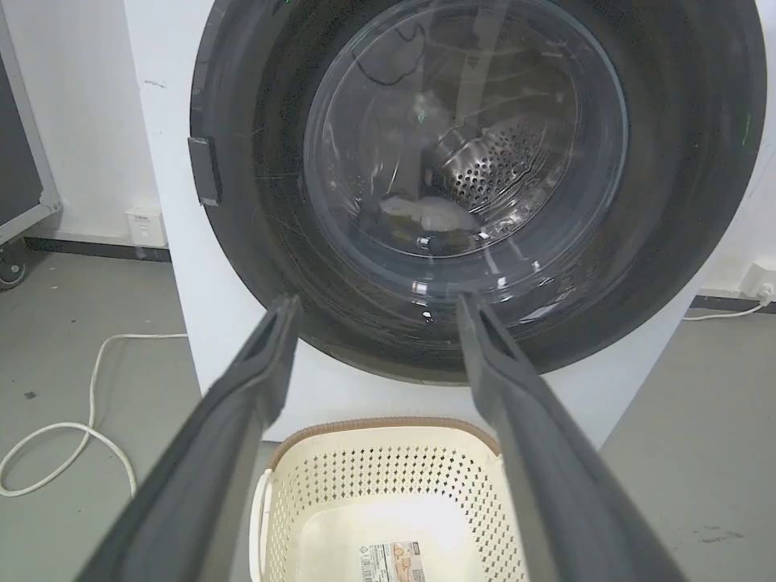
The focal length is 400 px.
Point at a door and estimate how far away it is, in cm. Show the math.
Position in the image: (676, 202)
Opposite edges: (196, 192), (744, 192)
Span in the image = 744 - 196 = 548 px
True span ≈ 48.7 cm
Distance = focal length × true span / span in the image = 400 × 48.7 / 548 = 35.5 cm
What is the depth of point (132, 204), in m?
1.02
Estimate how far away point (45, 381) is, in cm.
73.0
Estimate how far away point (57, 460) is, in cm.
59.9
